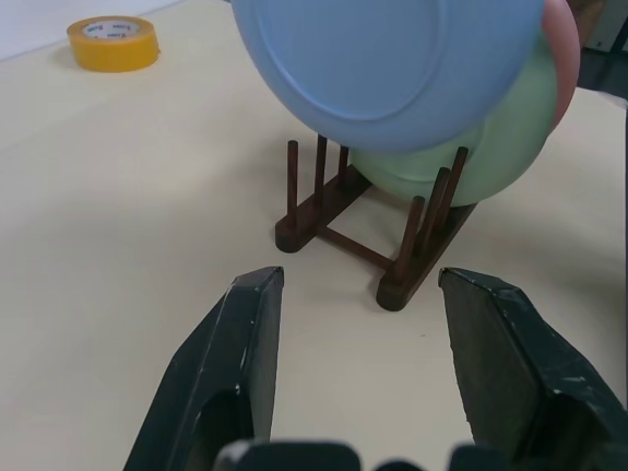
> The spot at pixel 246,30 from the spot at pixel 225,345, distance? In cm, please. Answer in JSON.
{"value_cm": 21.6}
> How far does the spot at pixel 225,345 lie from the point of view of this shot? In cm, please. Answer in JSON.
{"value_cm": 6.8}
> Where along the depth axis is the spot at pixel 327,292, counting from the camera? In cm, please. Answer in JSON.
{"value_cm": 30.2}
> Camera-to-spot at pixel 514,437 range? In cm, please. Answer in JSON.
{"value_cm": 6.7}
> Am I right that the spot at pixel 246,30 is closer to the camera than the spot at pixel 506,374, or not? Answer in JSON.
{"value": false}
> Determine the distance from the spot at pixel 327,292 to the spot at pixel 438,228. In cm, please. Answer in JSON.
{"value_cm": 10.3}
